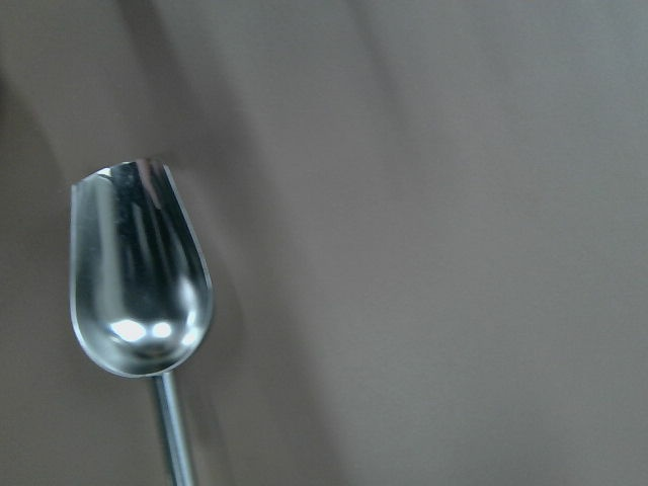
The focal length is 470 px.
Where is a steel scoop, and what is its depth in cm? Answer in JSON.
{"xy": [140, 284], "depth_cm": 31.5}
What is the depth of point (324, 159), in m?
0.33
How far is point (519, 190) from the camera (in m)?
0.32
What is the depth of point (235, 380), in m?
0.35
